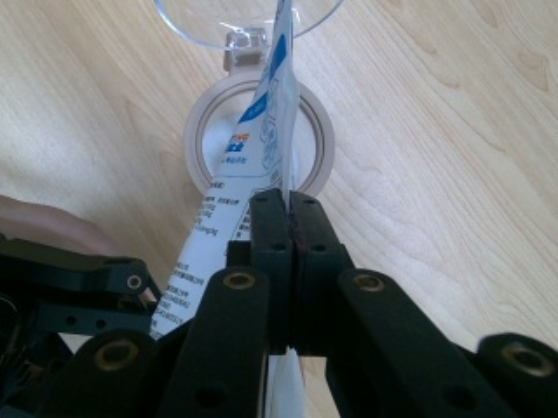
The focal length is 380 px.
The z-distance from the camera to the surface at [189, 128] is 19.1 cm.
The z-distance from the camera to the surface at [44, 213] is 16.9 cm.
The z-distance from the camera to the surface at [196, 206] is 28.1 cm.
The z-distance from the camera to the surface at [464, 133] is 31.5 cm.
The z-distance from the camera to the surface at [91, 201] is 26.9 cm.
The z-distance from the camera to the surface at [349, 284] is 7.5 cm.
